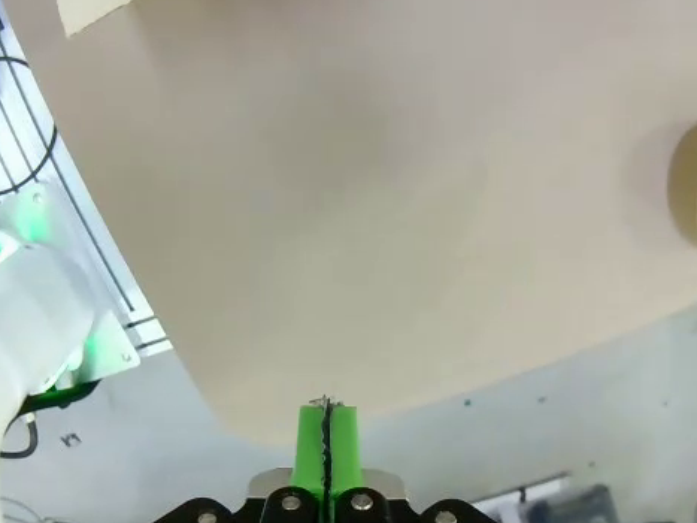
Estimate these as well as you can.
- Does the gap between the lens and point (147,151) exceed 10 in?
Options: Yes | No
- Yes
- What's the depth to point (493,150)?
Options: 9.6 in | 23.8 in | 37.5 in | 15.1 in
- 15.1 in
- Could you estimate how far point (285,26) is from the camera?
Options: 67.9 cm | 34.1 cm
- 34.1 cm
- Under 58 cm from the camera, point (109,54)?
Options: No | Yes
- Yes
